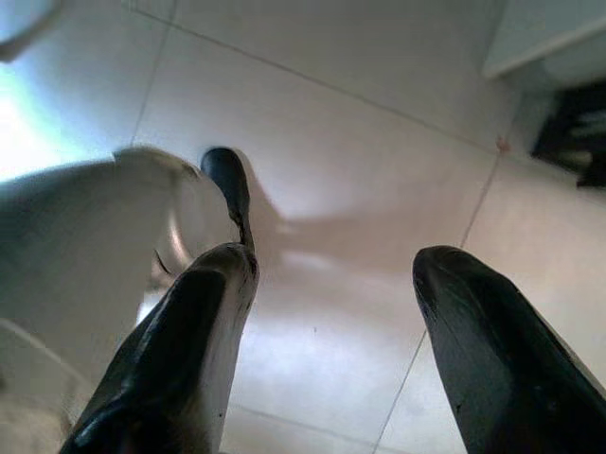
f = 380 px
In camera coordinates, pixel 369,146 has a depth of 61.8 centimetres.
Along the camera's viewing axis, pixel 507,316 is 6.6 centimetres out.
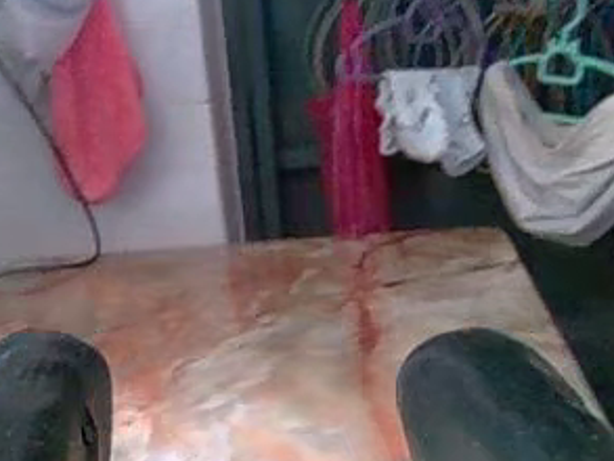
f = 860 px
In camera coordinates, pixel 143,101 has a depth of 103.8 centimetres.
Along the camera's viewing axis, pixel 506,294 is 73.9 centimetres out.
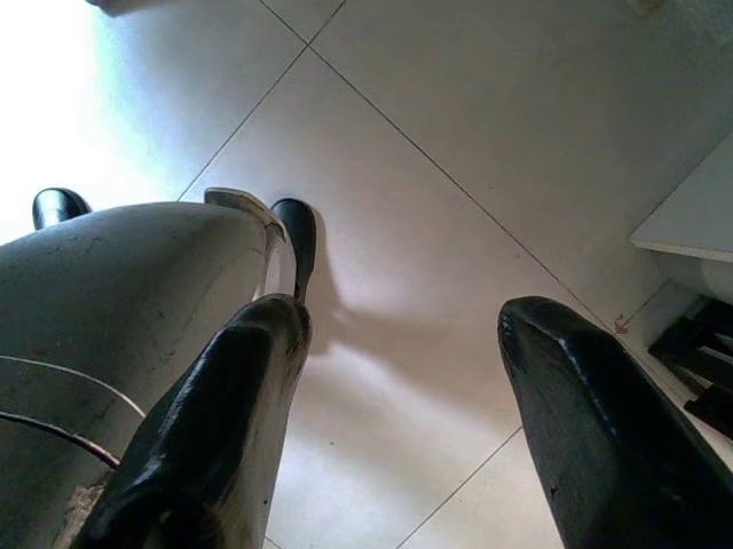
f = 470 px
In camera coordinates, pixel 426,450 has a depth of 68.0 centimetres.
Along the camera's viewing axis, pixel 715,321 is 58.7 centimetres out.
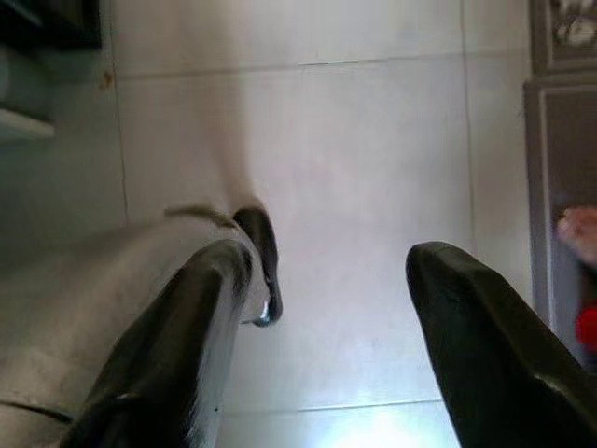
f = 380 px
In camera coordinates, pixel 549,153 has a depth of 62.4 centimetres.
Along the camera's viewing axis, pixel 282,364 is 66.2 centimetres out.
